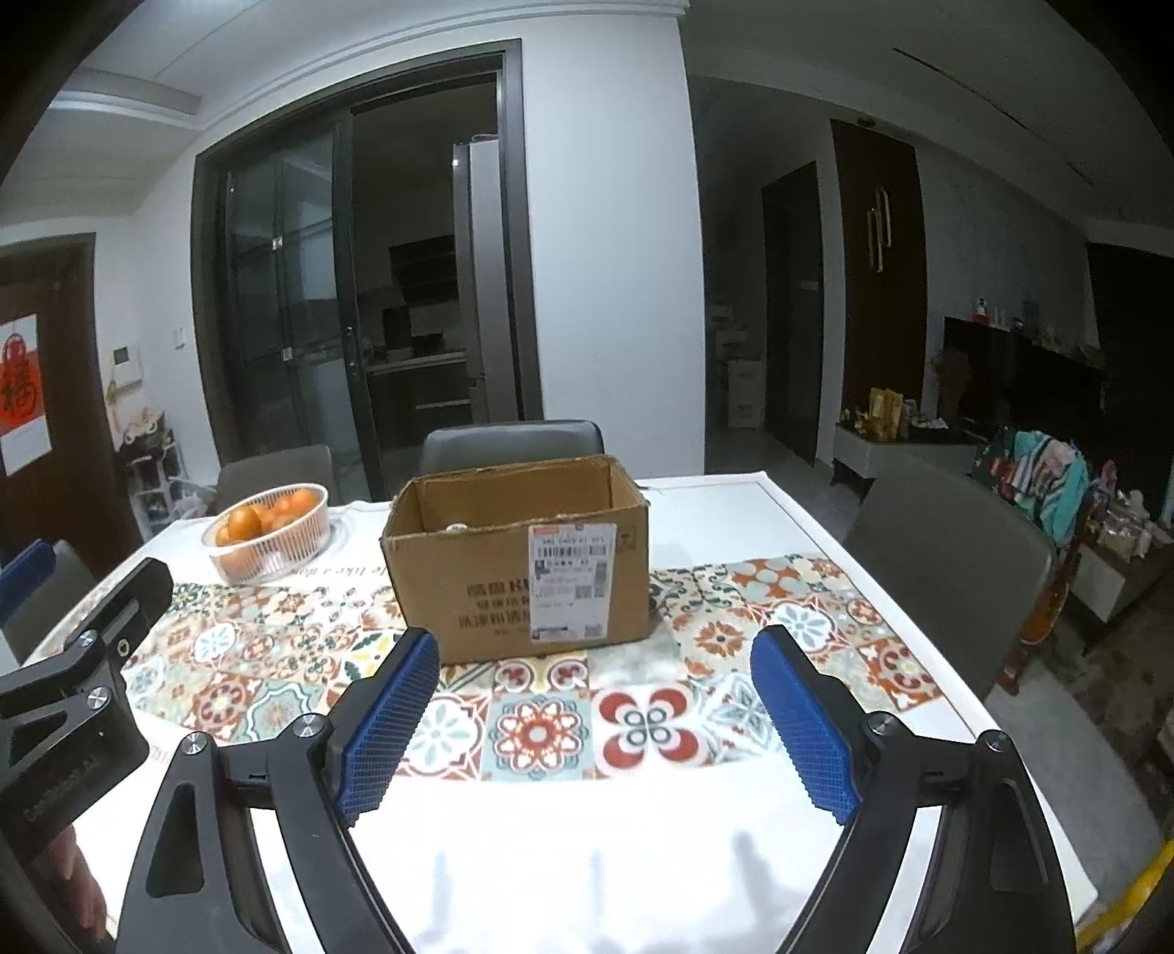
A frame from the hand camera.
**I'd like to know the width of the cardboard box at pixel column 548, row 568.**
0.226 m

